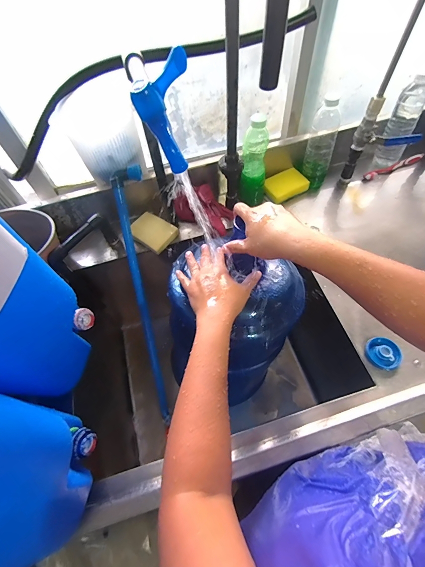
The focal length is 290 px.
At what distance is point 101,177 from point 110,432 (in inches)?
24.49

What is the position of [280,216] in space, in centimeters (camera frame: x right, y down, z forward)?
(9.4, -9.2, 39.6)

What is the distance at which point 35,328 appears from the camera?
392mm

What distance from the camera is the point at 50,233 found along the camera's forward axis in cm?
60.4

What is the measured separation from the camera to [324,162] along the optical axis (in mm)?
687

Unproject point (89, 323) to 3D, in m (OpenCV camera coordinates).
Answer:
(-0.231, 0.076, 0.535)

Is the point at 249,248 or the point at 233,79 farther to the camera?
the point at 233,79

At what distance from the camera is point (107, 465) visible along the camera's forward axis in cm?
65.6

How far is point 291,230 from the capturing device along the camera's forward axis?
375mm

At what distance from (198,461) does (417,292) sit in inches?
11.58

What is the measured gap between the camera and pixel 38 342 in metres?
0.404

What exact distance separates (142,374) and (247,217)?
0.643 m

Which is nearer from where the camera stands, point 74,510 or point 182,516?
point 182,516

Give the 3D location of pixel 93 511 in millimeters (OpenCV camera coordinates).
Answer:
(-179, 341, 428)

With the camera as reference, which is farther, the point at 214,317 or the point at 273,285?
the point at 273,285

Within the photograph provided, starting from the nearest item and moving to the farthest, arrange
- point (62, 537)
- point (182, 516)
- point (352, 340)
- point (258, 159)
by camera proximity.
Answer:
point (182, 516), point (62, 537), point (352, 340), point (258, 159)

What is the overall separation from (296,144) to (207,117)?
229mm

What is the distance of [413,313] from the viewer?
1.005 ft

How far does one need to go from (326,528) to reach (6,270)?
1.333 ft

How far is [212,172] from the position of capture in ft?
2.439

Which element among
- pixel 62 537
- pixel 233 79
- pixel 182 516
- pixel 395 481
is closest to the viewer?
pixel 395 481

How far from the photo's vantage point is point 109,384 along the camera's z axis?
82.4cm

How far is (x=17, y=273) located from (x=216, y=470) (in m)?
0.326
